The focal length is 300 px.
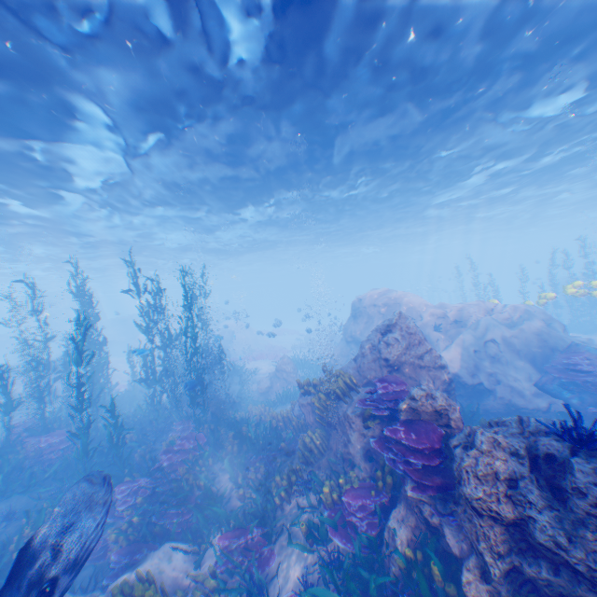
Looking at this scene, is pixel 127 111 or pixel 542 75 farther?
pixel 542 75

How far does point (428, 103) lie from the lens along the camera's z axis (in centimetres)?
1181

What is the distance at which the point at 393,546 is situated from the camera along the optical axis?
5.32 m

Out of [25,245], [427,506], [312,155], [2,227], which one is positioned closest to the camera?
[427,506]

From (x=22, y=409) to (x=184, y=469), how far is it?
17.0m

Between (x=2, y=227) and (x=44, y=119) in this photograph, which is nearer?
(x=44, y=119)

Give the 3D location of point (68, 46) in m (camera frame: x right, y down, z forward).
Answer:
(-5.88, -6.45, 7.63)

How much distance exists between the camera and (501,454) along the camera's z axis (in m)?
4.12

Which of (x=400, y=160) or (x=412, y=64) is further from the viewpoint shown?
(x=400, y=160)

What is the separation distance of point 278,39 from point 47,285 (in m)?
55.7

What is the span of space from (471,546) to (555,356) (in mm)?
10663

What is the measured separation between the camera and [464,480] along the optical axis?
13.8 feet

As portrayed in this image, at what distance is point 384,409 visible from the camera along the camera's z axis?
691 cm

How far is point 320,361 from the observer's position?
81.2ft

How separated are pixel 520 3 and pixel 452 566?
42.7 feet

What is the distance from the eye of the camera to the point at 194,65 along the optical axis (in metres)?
8.70

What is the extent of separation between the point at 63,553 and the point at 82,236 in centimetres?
2514

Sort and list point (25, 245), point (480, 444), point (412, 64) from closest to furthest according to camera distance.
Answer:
point (480, 444)
point (412, 64)
point (25, 245)

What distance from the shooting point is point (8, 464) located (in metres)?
10.3

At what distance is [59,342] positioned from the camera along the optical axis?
38.5m

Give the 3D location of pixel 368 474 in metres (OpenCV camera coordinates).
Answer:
(1.68, 4.19, 7.11)

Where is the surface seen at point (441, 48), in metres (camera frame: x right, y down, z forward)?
(4.38, -7.66, 9.13)

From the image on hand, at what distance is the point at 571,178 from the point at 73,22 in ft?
106
